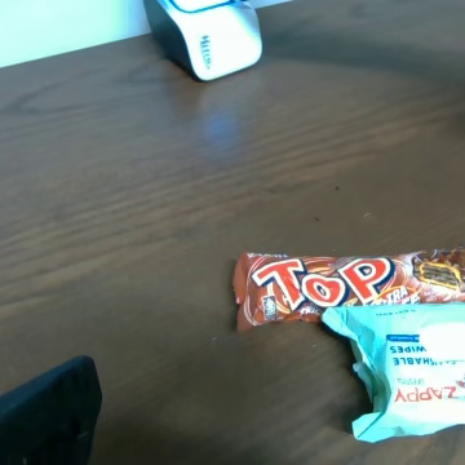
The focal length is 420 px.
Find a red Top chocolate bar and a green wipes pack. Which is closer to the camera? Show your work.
Red Top chocolate bar: pixel (286, 286), depth ≈ 25.7 cm
Green wipes pack: pixel (435, 349), depth ≈ 21.0 cm
Compare the depths: 21.0 < 25.7
Closer to the camera: green wipes pack
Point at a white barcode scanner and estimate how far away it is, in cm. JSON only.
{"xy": [208, 36], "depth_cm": 41.5}
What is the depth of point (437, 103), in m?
0.428
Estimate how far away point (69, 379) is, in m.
0.090
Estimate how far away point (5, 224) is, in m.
0.305
